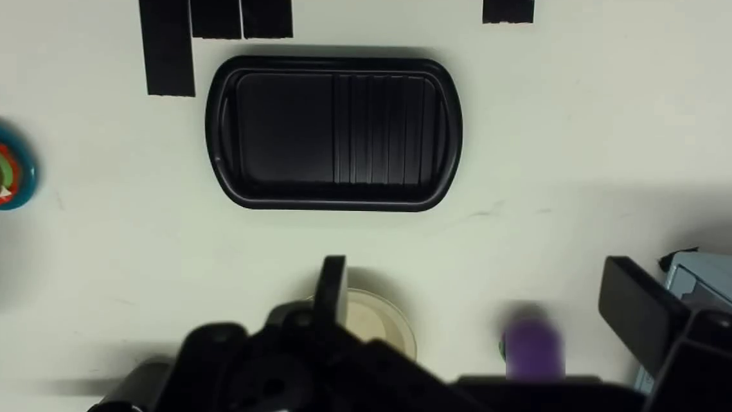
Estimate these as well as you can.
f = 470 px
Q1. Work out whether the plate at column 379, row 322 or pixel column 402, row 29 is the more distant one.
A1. the plate at column 379, row 322

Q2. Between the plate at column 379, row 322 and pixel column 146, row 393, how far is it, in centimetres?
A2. 27.2 centimetres

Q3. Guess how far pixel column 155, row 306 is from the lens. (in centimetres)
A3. 57.4 centimetres

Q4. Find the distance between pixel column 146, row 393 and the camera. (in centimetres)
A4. 52.9 centimetres

